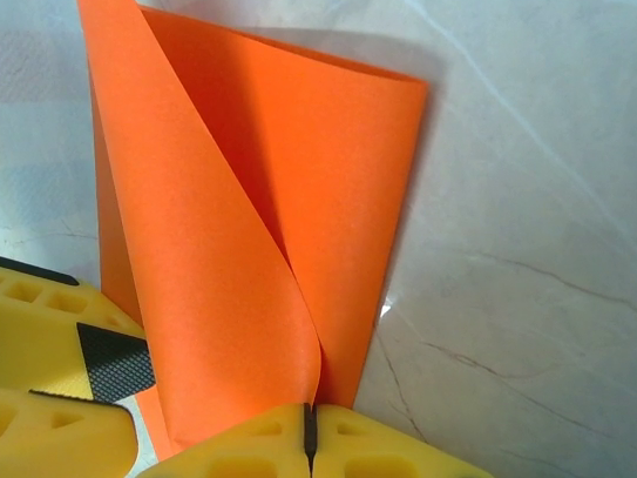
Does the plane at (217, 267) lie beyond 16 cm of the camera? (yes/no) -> no
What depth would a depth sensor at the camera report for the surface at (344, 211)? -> 7.2 cm
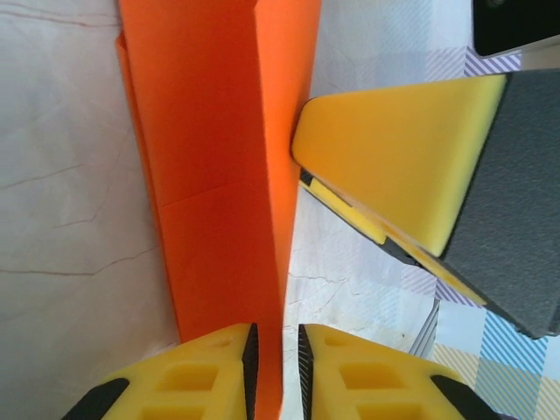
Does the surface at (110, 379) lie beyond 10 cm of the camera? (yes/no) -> no
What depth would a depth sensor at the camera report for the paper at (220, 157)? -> 7.2 cm
